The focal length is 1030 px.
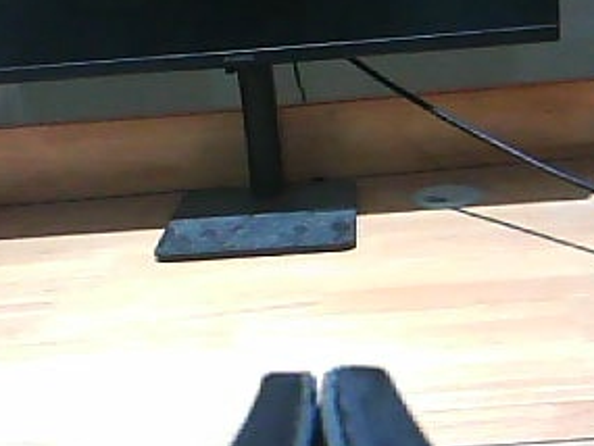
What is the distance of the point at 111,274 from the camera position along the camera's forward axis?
34.08 inches

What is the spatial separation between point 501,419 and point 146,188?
56.0cm

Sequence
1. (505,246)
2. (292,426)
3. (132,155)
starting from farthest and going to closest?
(132,155) → (505,246) → (292,426)

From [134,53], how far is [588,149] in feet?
1.538

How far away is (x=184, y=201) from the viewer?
3.303 ft

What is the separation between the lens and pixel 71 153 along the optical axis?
105.5 cm

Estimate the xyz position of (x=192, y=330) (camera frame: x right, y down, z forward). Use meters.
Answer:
(-0.074, 0.077, 0.747)

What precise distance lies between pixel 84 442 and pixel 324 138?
1.656 feet

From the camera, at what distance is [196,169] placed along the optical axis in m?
1.053

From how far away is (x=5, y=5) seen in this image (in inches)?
33.89

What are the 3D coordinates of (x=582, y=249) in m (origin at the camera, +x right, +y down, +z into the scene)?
(0.227, 0.021, 0.817)

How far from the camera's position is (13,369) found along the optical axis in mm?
711

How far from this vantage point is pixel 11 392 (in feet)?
2.239

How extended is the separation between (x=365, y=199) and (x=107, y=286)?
0.272 meters

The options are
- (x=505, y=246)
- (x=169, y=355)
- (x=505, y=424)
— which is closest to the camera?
(x=505, y=424)

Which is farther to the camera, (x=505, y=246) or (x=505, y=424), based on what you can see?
(x=505, y=246)

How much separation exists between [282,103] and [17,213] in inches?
11.27

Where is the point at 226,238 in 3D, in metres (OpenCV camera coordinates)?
(-0.061, 0.014, 0.903)

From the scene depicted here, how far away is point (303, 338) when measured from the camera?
71.6 centimetres

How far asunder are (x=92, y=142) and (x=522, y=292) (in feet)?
1.622

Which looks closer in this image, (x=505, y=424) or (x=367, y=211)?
(x=505, y=424)

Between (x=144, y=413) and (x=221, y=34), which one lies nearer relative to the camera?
(x=144, y=413)

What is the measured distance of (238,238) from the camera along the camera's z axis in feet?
2.952
